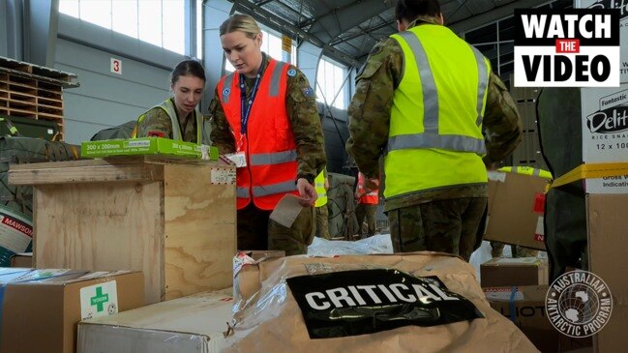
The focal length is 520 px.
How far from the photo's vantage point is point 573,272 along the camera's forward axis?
4.65ft

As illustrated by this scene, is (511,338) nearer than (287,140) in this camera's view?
Yes

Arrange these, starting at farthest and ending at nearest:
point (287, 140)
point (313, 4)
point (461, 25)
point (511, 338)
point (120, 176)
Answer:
point (461, 25) → point (313, 4) → point (287, 140) → point (120, 176) → point (511, 338)

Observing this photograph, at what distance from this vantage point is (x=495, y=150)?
2.21 metres

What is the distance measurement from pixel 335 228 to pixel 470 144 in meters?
7.69

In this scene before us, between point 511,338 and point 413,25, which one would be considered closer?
point 511,338

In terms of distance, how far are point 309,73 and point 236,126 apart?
9494mm

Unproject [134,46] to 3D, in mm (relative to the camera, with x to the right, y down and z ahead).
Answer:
(-2548, -1836, 7379)

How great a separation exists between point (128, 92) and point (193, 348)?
6.90 meters

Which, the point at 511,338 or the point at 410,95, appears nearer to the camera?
the point at 511,338

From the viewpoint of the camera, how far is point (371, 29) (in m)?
12.1

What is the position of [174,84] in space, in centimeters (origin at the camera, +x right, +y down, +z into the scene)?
(-66, -44, 248)

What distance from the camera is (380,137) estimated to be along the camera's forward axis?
1892mm

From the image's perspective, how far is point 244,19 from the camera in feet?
7.23

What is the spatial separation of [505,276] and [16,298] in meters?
2.13

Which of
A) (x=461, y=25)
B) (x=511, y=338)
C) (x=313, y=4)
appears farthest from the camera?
(x=461, y=25)

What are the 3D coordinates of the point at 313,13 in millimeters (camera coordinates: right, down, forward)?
(-20, -3319, 10578)

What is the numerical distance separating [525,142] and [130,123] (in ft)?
18.5

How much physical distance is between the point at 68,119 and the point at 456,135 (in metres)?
5.90

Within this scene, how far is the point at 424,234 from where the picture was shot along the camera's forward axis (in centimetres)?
181

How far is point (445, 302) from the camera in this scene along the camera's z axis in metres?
0.94

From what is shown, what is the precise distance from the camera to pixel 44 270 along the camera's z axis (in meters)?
1.52

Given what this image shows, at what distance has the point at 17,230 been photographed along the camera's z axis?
90.0 inches
